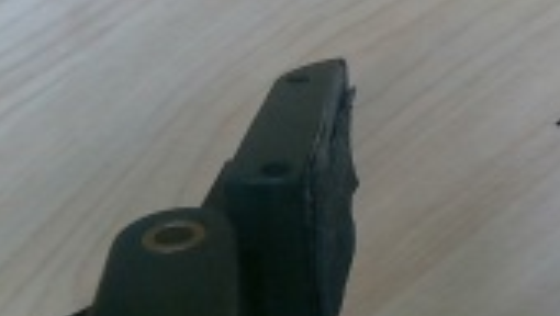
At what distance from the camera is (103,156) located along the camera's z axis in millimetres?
180

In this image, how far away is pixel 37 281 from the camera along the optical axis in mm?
183

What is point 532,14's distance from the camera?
0.554 feet

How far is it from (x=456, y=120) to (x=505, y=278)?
0.135 ft

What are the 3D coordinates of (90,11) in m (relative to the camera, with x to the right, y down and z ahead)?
(-0.043, -0.035, 0.180)

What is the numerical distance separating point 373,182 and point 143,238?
10.1 centimetres

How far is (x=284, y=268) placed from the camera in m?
0.083

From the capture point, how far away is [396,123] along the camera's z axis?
173mm

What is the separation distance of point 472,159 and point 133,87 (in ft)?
0.272

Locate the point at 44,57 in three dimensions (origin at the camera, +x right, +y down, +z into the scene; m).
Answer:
(-0.054, -0.024, 0.181)

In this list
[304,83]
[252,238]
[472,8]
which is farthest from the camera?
[472,8]

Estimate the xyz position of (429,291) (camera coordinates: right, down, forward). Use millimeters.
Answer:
(37, 33, 173)

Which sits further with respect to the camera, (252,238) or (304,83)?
(304,83)

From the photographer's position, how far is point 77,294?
0.596 ft

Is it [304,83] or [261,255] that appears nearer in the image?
[261,255]

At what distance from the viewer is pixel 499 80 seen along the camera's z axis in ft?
0.558

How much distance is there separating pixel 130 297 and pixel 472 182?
11.8cm

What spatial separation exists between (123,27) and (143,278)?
117 millimetres

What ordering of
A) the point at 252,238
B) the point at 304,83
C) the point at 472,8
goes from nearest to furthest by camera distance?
the point at 252,238
the point at 304,83
the point at 472,8

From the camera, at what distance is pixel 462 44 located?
0.560 feet

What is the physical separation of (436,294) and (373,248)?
19 mm

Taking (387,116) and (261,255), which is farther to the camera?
(387,116)

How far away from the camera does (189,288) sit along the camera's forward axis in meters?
0.071
